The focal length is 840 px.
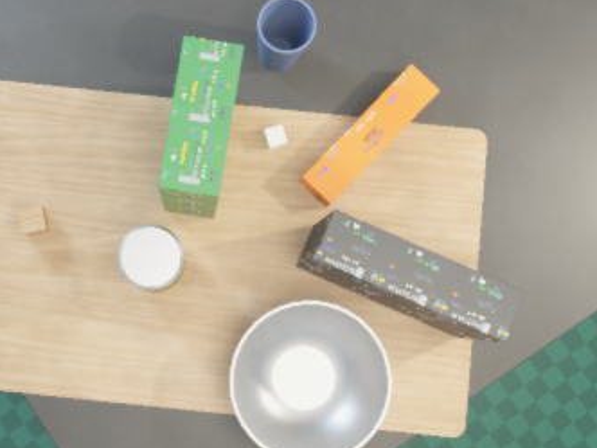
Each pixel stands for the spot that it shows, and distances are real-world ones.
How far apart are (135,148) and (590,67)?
0.59m

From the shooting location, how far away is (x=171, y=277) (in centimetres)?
92.0

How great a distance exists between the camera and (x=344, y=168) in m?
1.03

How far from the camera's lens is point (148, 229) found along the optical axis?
92.2 cm

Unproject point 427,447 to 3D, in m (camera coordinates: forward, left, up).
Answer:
(1.951, -0.290, -0.511)

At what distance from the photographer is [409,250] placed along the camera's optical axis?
90.2 centimetres

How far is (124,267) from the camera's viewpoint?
915 mm

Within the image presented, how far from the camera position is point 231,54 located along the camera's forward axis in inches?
33.93

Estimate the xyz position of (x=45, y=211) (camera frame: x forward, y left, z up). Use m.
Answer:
(1.015, 0.315, 0.016)

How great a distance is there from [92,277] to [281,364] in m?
0.26

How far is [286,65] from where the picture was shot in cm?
104.0

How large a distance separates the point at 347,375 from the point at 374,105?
1.089 ft

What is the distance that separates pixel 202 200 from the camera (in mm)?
888

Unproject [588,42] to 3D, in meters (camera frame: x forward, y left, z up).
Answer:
(1.128, -0.367, 0.232)

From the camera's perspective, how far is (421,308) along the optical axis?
0.92 m

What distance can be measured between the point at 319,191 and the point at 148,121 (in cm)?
23.3
